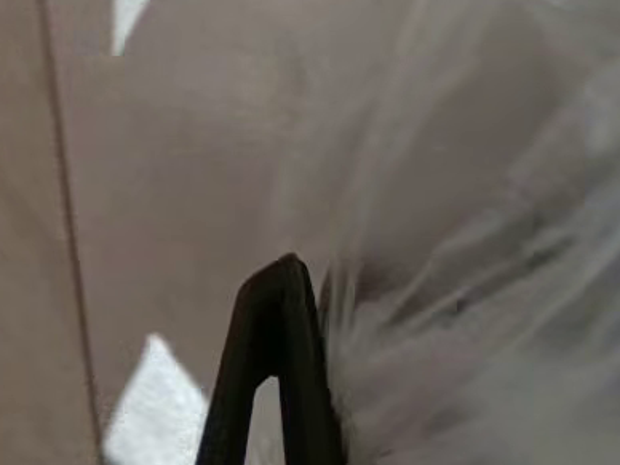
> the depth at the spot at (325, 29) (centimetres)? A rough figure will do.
Approximately 39 centimetres.
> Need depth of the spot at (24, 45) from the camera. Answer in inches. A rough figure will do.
Approximately 15 inches.
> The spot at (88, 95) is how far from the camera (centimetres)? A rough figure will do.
Approximately 39 centimetres.
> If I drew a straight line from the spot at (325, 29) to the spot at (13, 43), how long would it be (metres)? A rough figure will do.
Approximately 0.12 metres.
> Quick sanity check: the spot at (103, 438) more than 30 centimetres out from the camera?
Yes.
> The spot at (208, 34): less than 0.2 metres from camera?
No.
